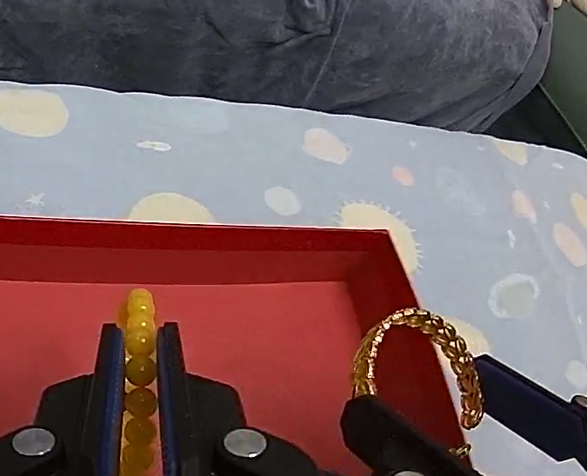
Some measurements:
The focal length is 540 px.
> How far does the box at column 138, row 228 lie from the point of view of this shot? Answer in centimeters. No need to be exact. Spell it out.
twenty-two centimetres
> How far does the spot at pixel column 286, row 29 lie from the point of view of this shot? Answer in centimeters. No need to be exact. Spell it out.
eighty centimetres
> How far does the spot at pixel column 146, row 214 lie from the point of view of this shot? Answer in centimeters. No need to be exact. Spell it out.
twenty-nine centimetres
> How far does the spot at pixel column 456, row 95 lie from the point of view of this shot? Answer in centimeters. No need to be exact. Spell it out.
one hundred five centimetres
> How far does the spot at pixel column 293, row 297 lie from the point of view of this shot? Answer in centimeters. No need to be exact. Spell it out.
twenty-nine centimetres
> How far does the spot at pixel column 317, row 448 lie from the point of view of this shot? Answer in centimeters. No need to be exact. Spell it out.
twenty-four centimetres
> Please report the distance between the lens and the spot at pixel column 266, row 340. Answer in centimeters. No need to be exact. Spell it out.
twenty-seven centimetres
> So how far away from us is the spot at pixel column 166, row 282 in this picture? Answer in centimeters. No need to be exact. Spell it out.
twenty-six centimetres
